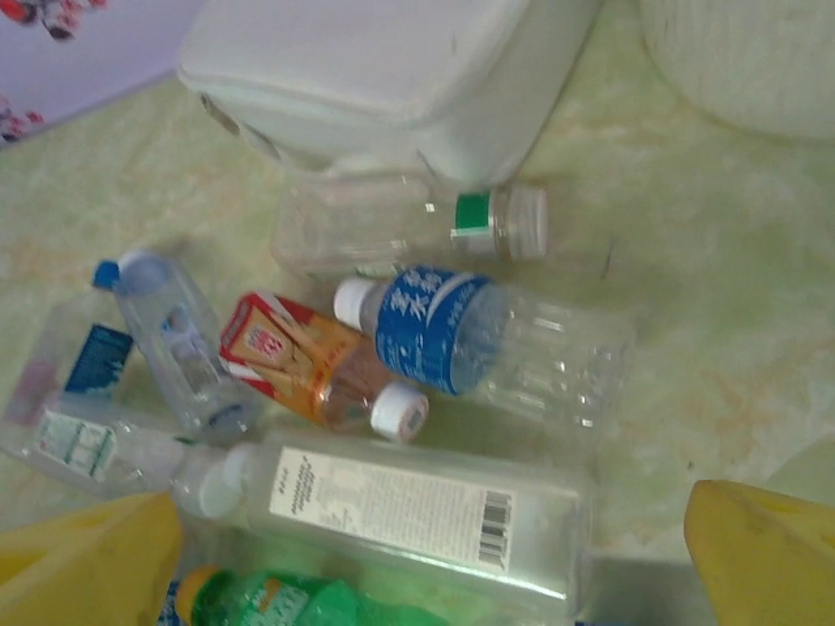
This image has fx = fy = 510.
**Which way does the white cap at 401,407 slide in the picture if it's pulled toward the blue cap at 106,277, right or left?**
Left

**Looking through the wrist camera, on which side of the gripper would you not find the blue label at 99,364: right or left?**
Right

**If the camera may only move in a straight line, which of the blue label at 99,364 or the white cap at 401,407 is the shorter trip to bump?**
The white cap

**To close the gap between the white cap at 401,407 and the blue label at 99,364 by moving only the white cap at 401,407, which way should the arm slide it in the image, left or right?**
Left

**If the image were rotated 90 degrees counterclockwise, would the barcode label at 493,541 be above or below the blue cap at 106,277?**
Above

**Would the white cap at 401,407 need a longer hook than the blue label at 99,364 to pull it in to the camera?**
No

